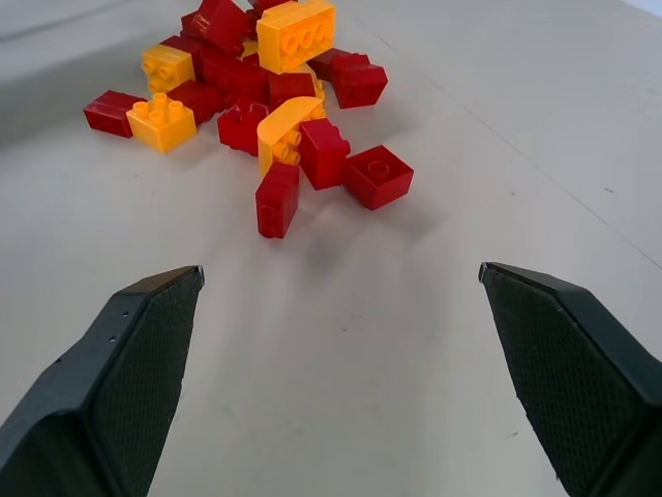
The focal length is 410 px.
z offset the surface at column 58, row 64 from the surface at column 601, row 375: 0.259 m
less depth (the surface at column 442, row 463 vs the surface at column 212, row 174): The surface at column 442, row 463
depth to the surface at column 125, row 348: 0.064 m
direct distance the surface at column 155, row 191–the surface at column 58, row 64: 0.177 m
closest to lens, the surface at column 591, row 330 or the surface at column 155, row 191: The surface at column 591, row 330
